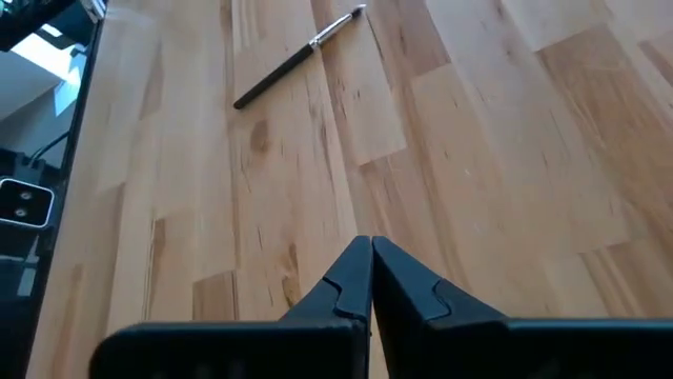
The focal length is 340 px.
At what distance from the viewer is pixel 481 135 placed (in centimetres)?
20.1

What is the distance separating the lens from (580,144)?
0.18 m

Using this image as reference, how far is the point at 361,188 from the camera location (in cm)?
22.0

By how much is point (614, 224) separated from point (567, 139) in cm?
4.9

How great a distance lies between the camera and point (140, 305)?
26.2 centimetres

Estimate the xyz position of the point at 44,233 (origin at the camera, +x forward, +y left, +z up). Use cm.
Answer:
(33.5, 29.4, -4.1)

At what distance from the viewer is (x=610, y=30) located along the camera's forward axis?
19.1 cm

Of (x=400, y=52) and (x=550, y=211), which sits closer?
(x=550, y=211)

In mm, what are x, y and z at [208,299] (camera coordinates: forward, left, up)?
(238, 94, -75)

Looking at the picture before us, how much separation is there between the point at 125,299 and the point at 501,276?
274 mm

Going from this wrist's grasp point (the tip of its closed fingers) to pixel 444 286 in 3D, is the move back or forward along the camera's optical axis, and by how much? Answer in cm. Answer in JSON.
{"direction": "back", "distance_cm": 3.7}

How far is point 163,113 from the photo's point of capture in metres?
0.34

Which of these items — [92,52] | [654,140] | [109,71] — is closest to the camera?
[654,140]

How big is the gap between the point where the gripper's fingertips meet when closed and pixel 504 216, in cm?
10.2

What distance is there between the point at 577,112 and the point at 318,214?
0.523 ft

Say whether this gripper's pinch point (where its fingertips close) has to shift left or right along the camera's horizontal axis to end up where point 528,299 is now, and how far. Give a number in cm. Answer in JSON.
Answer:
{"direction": "right", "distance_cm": 7.6}

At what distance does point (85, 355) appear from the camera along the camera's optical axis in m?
0.27

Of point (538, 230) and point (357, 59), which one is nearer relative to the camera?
point (538, 230)

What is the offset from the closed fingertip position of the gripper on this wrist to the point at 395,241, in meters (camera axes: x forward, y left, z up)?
(0.090, -0.019, -0.010)

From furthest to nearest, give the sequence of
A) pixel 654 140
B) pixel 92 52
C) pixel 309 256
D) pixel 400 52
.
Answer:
1. pixel 92 52
2. pixel 400 52
3. pixel 309 256
4. pixel 654 140

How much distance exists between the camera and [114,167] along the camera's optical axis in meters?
0.34

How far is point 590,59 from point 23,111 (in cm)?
328.4

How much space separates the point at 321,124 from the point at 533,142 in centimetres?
13.9

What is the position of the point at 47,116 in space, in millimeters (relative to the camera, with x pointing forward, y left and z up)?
(2211, 1925, 488)

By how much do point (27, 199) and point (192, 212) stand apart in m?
0.19

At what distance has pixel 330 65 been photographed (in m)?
0.27

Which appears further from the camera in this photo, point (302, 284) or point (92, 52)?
point (92, 52)
